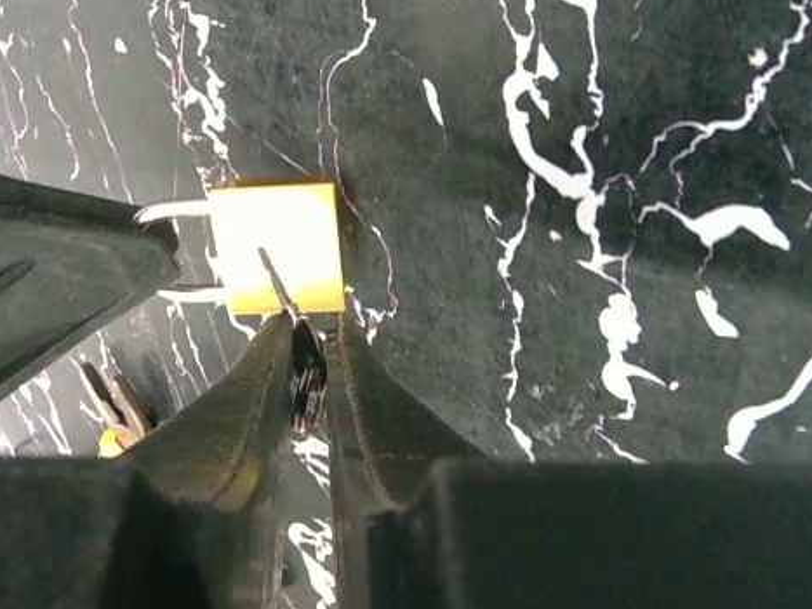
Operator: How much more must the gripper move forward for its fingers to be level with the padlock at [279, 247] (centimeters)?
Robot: Something like 3.9 centimeters.
